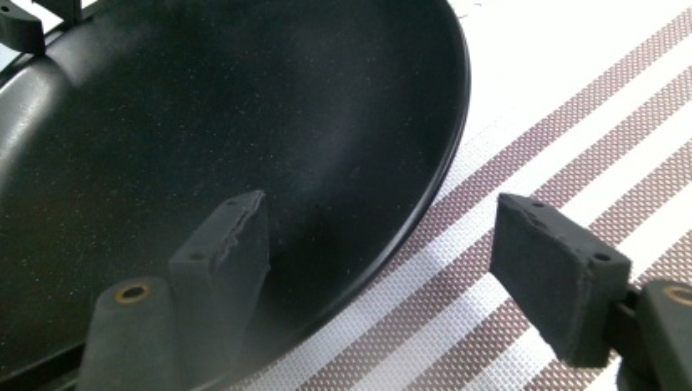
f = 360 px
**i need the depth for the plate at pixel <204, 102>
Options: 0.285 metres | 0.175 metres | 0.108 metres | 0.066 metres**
0.175 metres

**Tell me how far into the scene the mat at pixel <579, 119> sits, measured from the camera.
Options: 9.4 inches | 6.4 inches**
6.4 inches

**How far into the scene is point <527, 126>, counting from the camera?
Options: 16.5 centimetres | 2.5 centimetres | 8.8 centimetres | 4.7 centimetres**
16.5 centimetres

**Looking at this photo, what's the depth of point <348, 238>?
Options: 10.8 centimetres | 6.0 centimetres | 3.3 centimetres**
10.8 centimetres

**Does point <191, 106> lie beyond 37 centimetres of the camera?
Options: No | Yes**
No

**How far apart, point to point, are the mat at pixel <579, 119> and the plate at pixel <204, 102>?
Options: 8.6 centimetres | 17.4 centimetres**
17.4 centimetres

